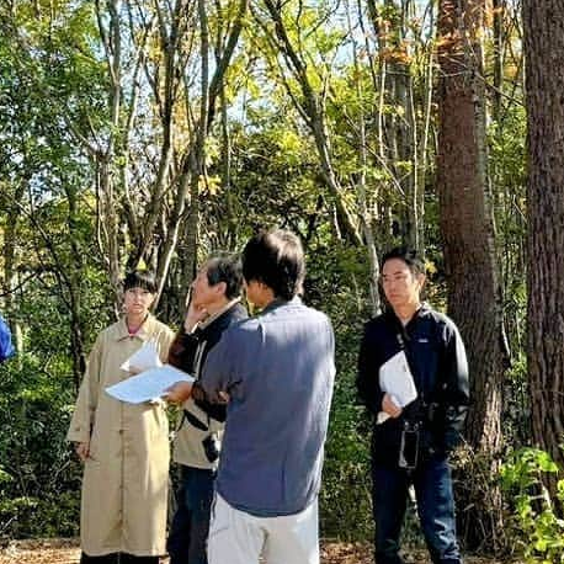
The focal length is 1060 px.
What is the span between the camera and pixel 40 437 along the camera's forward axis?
13123mm

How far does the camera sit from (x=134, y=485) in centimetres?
540

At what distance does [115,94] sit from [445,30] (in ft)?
9.89

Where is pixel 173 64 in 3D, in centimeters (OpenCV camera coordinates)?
(-82, -163, 800)

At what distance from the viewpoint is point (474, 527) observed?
662 centimetres

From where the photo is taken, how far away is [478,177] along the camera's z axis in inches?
276

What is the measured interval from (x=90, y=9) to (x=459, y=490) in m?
6.55

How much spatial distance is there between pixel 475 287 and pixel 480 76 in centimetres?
138

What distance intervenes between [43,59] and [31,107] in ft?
1.82

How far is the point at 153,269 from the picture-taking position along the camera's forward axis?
8423mm

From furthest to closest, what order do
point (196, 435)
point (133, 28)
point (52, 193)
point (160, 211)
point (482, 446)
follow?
1. point (52, 193)
2. point (133, 28)
3. point (160, 211)
4. point (482, 446)
5. point (196, 435)

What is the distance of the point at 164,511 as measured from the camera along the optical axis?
18.2ft

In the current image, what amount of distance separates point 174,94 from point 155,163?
132cm

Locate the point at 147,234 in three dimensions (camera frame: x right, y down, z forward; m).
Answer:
(-1.03, -0.38, 8.37)

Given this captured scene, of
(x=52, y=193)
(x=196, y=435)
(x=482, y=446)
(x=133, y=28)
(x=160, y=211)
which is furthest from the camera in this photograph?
(x=52, y=193)

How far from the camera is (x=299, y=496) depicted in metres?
3.33

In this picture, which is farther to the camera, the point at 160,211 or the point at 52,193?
the point at 52,193

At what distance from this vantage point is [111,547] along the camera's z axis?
5553 mm

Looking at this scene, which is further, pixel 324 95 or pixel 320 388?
pixel 324 95

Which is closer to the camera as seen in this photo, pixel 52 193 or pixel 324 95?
pixel 324 95

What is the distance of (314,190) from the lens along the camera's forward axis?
13493 mm

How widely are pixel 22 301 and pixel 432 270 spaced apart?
626 cm

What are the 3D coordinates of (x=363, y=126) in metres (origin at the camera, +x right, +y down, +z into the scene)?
(0.63, -1.20, 8.16)
